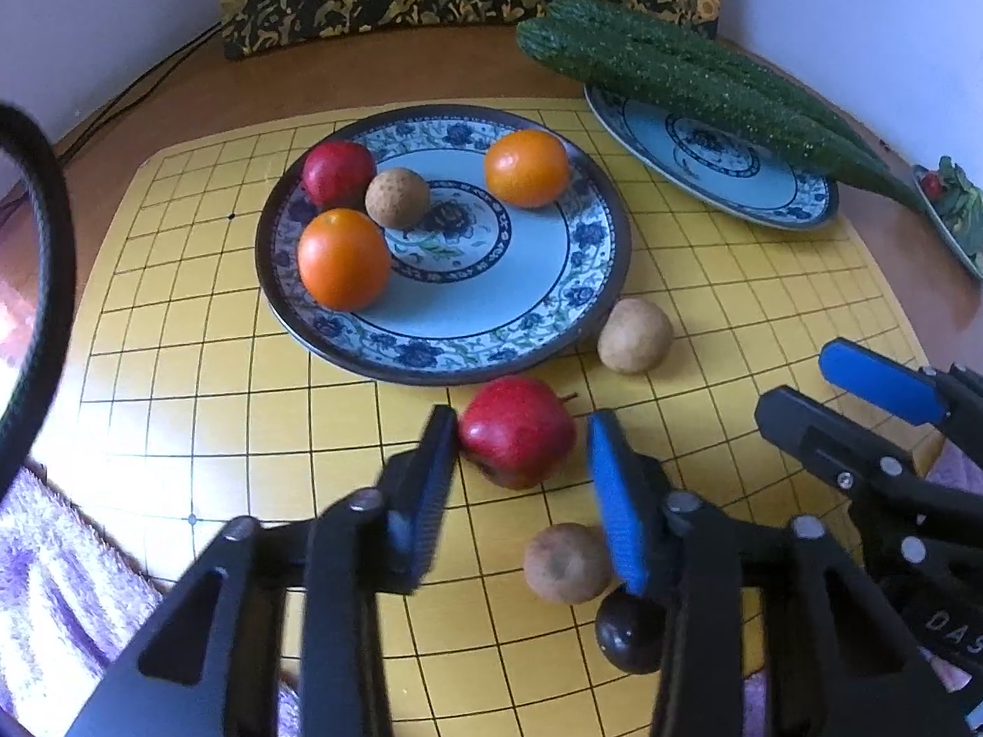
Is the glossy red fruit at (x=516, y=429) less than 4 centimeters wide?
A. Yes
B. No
A
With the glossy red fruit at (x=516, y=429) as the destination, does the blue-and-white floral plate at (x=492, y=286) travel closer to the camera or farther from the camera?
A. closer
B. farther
A
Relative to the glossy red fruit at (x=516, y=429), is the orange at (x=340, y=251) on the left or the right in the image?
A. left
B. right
A
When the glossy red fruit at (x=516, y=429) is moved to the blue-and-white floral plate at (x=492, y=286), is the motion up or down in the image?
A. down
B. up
B
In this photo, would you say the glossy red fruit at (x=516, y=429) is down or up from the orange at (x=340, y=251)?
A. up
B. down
B
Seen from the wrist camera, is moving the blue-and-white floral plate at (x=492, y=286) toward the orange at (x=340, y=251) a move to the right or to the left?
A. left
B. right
A
